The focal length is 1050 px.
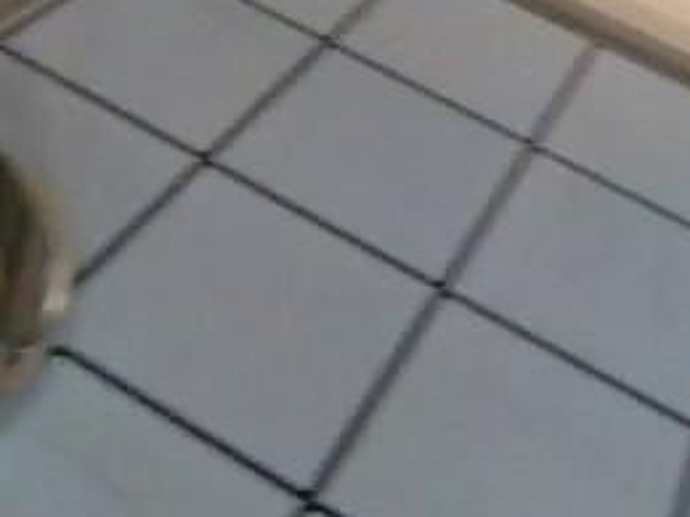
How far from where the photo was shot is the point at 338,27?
0.47m

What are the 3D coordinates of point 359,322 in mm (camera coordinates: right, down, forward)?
(5, 21, 355)

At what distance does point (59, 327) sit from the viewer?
1.046 feet

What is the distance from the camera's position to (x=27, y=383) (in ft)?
1.00

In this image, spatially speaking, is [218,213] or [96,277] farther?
[218,213]

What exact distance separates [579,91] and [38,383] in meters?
0.28

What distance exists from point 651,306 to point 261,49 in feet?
0.63

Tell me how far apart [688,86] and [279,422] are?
29.1 centimetres

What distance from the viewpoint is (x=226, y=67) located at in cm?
43.2

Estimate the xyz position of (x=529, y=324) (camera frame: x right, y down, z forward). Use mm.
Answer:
(65, 23, 373)

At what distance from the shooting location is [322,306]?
357 mm

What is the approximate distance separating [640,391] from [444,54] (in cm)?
18.5

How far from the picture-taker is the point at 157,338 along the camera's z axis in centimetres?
33.2

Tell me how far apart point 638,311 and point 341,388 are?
0.12 meters

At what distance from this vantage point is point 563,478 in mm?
332

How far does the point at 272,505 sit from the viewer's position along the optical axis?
30.2 cm

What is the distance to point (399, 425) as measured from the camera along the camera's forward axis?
0.33 metres

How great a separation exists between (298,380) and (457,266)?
0.08 meters

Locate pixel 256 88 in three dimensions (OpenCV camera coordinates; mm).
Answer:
(-36, -70, 427)
